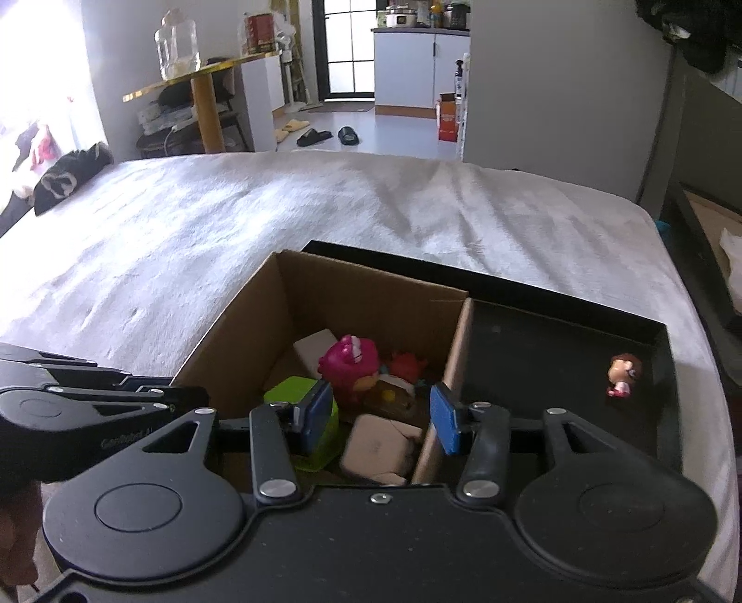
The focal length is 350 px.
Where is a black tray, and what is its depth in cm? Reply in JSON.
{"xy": [542, 348], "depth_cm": 30.6}
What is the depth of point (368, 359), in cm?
22.3
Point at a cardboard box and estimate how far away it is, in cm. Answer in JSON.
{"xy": [300, 294], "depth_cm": 27.8}
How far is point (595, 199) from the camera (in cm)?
53.4
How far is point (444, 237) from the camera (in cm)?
46.7
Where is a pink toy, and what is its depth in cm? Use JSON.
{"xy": [351, 365], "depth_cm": 22.0}
